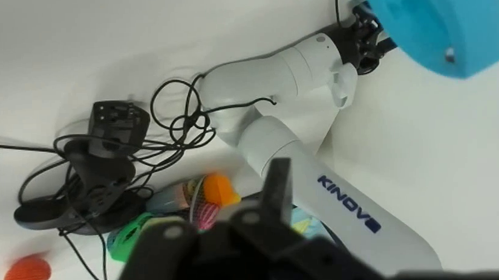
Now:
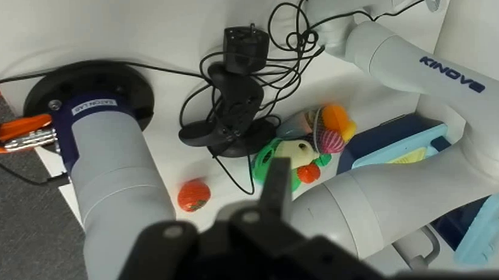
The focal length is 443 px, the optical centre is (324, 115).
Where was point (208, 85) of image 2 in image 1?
[63, 161]
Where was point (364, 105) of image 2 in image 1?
[250, 176]
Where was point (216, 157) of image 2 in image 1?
[64, 234]
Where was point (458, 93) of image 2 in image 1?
[351, 228]
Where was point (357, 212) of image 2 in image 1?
out of view
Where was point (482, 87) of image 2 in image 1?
[378, 226]
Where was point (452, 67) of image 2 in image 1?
[350, 194]
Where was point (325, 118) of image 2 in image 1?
[207, 190]
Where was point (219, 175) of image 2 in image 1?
[67, 251]
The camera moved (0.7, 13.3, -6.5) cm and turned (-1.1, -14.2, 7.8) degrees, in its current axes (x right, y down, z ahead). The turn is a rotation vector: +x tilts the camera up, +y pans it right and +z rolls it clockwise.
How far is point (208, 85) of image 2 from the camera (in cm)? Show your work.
Match in image 1: (63, 161)
Lens distortion: small
Without the rotation = (63, 161) rotated by (1.1, 14.2, -7.8) degrees = (201, 173)
Disparity in y = 173 - 85 = 88 px
Pixels from centre = 173 - 115 = 58 px
Depth = (focal length * move down - pixels from centre * move ahead) / disparity = (443 * 13.3 - 58 * (-6.5)) / 88 = (5891.9 - (-377)) / 88 = 6268.9 / 88 = 71.2 cm
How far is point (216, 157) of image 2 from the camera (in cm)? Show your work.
Match in image 1: (64, 234)
Lens distortion: small
Without the rotation = (64, 234) rotated by (1.1, 14.2, -7.8) degrees = (211, 237)
Disparity in y = 237 - 157 = 80 px
Pixels from centre = 237 - 115 = 122 px
Depth = (focal length * move down - pixels from centre * move ahead) / disparity = (443 * 13.3 - 122 * (-6.5)) / 80 = (5891.9 - (-793)) / 80 = 6684.9 / 80 = 83.6 cm
